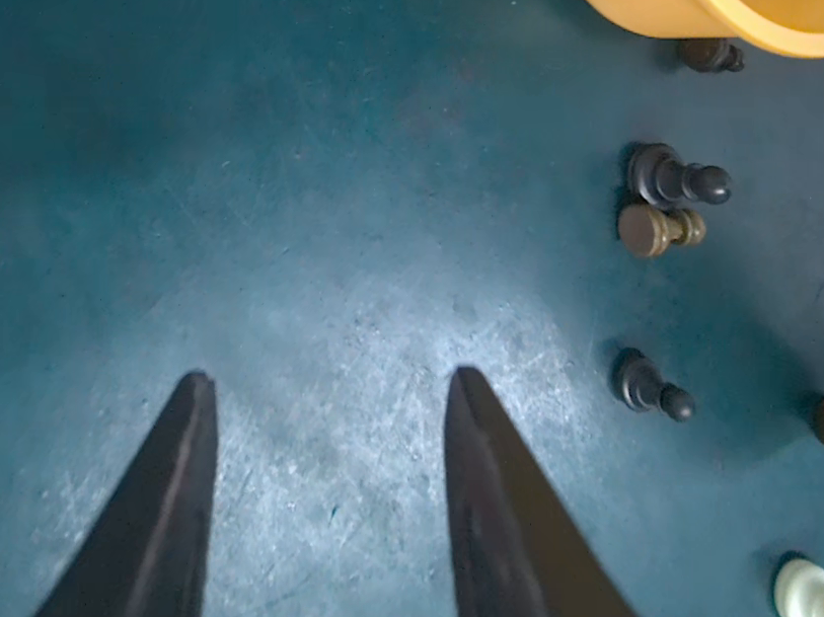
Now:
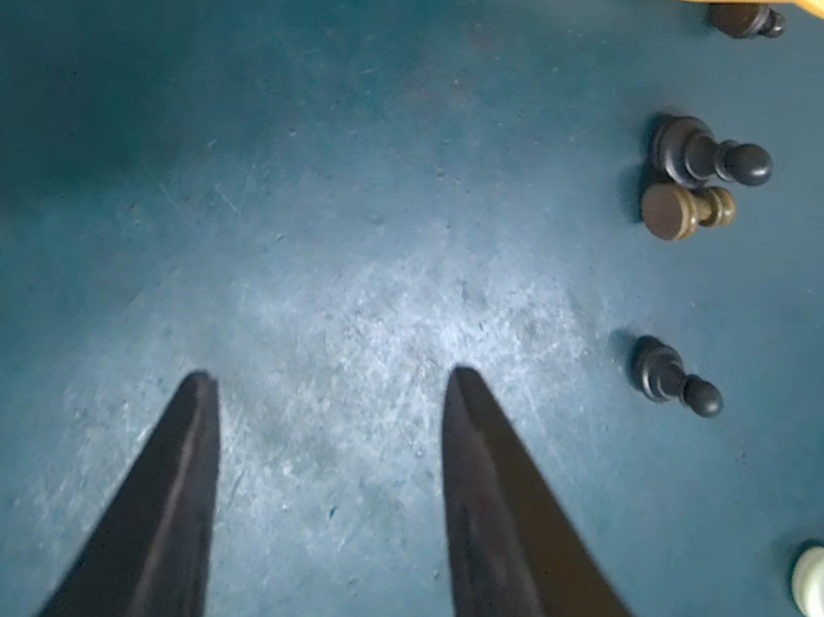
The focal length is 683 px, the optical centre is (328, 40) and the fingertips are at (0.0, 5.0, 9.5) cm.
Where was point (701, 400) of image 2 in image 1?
[676, 406]
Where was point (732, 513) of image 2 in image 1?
[714, 522]
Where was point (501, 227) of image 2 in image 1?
[488, 244]
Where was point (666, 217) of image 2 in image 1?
[640, 236]
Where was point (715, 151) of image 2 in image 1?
[681, 173]
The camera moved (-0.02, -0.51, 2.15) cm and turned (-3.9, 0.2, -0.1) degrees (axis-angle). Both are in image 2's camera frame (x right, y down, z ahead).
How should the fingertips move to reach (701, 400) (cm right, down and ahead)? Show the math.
Same point in image 1: (676, 406)
Lens distortion: small
Without the rotation = (676, 406) rotated by (3.9, -0.2, 0.1) degrees = (661, 348)
Parallax in y = 348 − 400 = -52 px
Pixels from centre = 348 − 40 = 308 px
Depth = (focal length × move down − pixels from centre × move ahead) ÷ parallax = (683 × (-0.51) − 308 × 2.15) ÷ (-52) = (-348.33 − 662.2) ÷ (-52) = -1010.53 ÷ (-52) = 19.4 cm
Right of the camera ≈ 10.6 cm
Down from the camera ≈ 9.6 cm
From the fingertips = (right, down, depth) − fingertips = (10.6, 9.6, 19.4) − (0.0, 5.0, 9.5) = (10.6, 4.6, 9.9) cm
Between the fingers? no
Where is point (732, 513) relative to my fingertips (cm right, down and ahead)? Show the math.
Same point in image 1: (714, 522)
Lens distortion: small
Without the rotation = (714, 522) rotated by (3.9, -0.2, 0.1) degrees = (693, 455)
Parallax in y = 455 − 513 = -58 px
Pixels from centre = 455 − 40 = 415 px
Depth = (focal length × move down − pixels from centre × move ahead) ÷ parallax = (683 × (-0.51) − 415 × 2.15) ÷ (-58) = (-348.33 − 892.25) ÷ (-58) = -1240.58 ÷ (-58) = 21.4 cm
Right of the camera ≈ 12.7 cm
Down from the camera ≈ 13.9 cm
From the fingertips = (right, down, depth) − fingertips = (12.7, 13.9, 21.4) − (0.0, 5.0, 9.5) = (12.7, 8.9, 11.9) cm
Between the fingers? no
